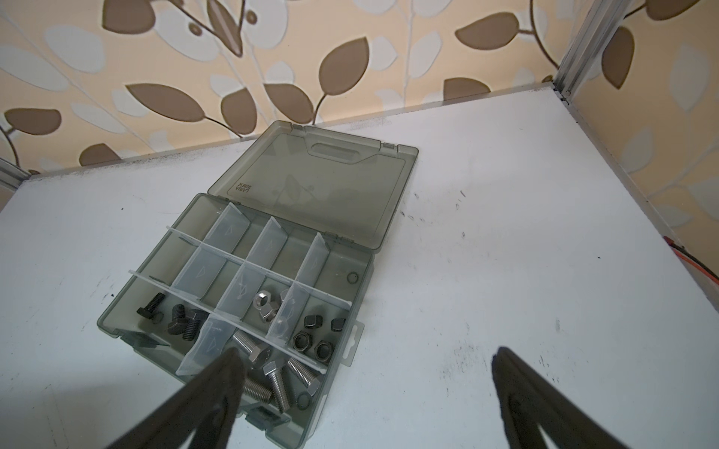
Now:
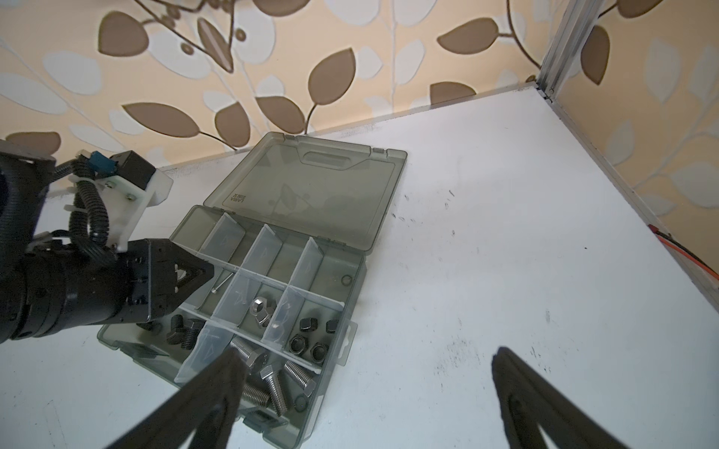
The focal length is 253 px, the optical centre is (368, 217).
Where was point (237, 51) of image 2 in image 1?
[247, 34]
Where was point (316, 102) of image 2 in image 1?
[326, 92]
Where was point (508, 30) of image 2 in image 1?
[529, 27]
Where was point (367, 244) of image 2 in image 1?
[376, 242]
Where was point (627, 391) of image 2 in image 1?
[636, 405]
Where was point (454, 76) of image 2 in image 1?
[469, 72]
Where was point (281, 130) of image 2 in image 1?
[288, 119]
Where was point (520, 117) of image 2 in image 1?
[535, 118]
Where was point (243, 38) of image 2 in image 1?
[254, 21]
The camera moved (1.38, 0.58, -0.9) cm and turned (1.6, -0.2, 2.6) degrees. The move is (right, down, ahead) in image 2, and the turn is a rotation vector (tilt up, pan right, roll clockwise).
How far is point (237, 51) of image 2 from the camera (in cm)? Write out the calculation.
Same point in image 1: (247, 34)
Lens distortion: small, but non-square pixels can throw off triangulation
Depth by eye ≈ 41.6 cm
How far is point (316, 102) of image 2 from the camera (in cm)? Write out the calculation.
Same point in image 1: (326, 92)
Lens distortion: small, but non-square pixels can throw off triangulation
Depth by eye ≈ 50.5 cm
